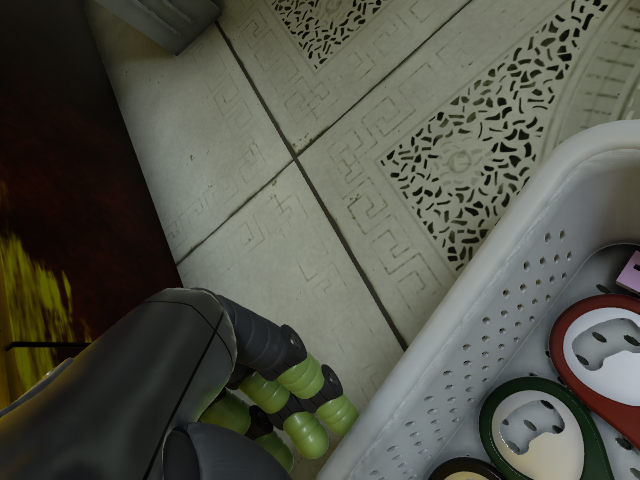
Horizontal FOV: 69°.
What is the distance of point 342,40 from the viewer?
330 millimetres

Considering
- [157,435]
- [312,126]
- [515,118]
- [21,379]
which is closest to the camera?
[157,435]

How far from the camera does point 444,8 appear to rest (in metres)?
0.29

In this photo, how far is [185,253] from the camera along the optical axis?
370 millimetres

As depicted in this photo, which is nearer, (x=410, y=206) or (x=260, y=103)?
(x=410, y=206)

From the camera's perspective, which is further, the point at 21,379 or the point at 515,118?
the point at 515,118

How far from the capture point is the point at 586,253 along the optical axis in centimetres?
21.4

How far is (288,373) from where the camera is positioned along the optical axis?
173 mm

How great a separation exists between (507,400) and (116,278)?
0.817ft

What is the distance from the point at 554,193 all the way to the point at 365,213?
14.1cm

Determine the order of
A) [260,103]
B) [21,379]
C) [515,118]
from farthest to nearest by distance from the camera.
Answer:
[260,103] → [515,118] → [21,379]

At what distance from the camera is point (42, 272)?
26.9cm

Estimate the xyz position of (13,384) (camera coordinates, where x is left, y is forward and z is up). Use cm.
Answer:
(14.6, 22.1, -6.9)

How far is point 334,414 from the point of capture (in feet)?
0.60

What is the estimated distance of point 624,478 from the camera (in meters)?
0.20

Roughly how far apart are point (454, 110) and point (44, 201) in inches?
10.52

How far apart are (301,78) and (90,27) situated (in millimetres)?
327

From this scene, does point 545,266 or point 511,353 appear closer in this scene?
point 545,266

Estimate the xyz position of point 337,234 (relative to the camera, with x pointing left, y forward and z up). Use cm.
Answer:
(-1.1, 30.0, 0.4)

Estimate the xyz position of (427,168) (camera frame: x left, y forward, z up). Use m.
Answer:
(-0.064, 0.276, 0.043)

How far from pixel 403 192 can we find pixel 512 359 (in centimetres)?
11.1

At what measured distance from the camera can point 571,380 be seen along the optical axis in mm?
208
